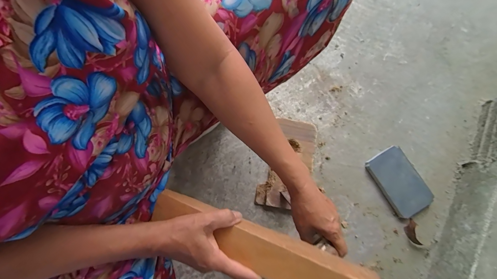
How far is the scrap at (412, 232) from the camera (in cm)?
60.2
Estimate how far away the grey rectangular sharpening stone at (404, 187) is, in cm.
61.9
